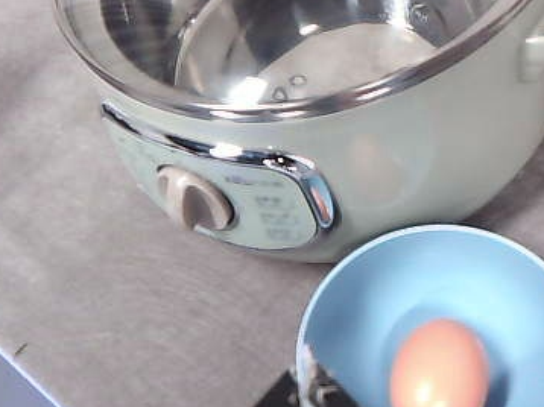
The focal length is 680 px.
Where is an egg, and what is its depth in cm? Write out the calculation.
Pixel: (439, 380)
Opposite edges: (389, 382), (488, 382)
Apparent size = 488 - 389 = 99 px
Physical size ~ 4.3 cm
Depth = focal length * physical size / apparent size = 680 * 4.3 / 99 = 29.5 cm
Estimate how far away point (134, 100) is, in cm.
29.1
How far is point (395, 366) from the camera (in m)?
0.314
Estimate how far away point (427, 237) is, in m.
0.320
